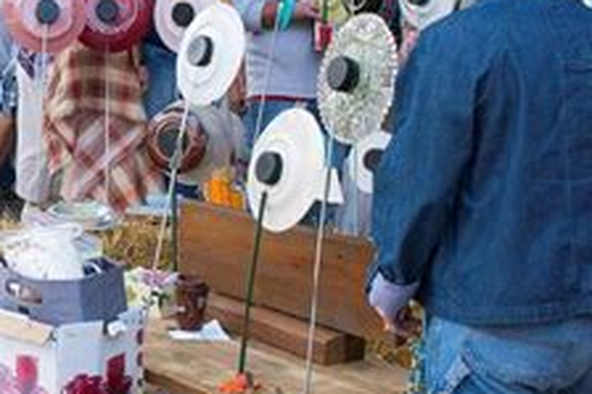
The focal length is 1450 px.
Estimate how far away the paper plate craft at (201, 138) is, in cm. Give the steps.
Endpoints: (146, 143), (244, 143)
Actual size ≈ 33.3 cm
Apparent size = 244 − 146 = 98 px
Distance from the camera = focal length × actual size ÷ apparent size = 1450 × 33.3 ÷ 98 = 492.7 cm
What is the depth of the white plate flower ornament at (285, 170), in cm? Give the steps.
Endpoints: (296, 106), (278, 233)
Actual size ≈ 31.3 cm
Apparent size = √((296 − 278)² + (233 − 106)²) = 128 px
Distance from the camera = focal length × actual size ÷ apparent size = 1450 × 31.3 ÷ 128 = 354.6 cm
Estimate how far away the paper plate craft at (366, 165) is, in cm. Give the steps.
Endpoints: (379, 129), (359, 190)
Actual size ≈ 21.1 cm
Apparent size = √((379 − 359)² + (190 − 129)²) = 64 px
Distance from the camera = focal length × actual size ÷ apparent size = 1450 × 21.1 ÷ 64 = 478.0 cm
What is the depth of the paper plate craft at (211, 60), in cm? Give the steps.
Endpoints: (227, 2), (192, 106)
Actual size ≈ 33.2 cm
Apparent size = √((227 − 192)² + (106 − 2)²) = 110 px
Distance from the camera = focal length × actual size ÷ apparent size = 1450 × 33.2 ÷ 110 = 437.6 cm
